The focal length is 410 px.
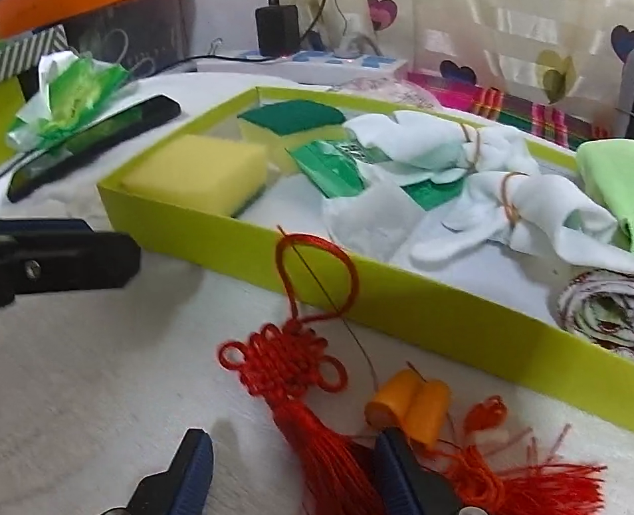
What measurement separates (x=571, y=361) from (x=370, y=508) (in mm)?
77

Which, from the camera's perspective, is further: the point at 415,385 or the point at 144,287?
the point at 144,287

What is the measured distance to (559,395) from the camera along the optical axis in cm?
12.0

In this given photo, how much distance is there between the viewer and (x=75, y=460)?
0.367 feet

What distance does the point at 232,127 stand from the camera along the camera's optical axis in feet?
0.867

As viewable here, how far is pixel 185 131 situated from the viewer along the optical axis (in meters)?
0.227

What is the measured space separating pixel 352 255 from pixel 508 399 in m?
0.074

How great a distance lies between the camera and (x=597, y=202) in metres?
0.144

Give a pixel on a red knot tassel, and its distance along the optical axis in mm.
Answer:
[313,422], 114 mm

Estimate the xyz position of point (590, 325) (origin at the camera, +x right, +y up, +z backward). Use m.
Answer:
(0.108, -0.021, -0.133)

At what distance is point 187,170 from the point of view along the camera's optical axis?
190 mm

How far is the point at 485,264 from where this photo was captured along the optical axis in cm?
17.5

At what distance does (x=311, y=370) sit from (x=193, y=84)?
371 millimetres

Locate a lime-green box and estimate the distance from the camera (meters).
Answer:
[426, 303], 0.127 meters

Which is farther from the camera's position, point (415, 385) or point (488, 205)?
point (488, 205)

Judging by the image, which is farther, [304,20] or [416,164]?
[304,20]

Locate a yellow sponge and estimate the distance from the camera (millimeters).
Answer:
(193, 173), 186 millimeters

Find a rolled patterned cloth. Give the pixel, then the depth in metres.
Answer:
[622, 306], 0.124 metres

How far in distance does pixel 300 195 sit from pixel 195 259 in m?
0.069

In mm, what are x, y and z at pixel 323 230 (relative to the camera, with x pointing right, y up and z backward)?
(3, 13, -194)

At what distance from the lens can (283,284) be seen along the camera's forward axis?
14.8cm
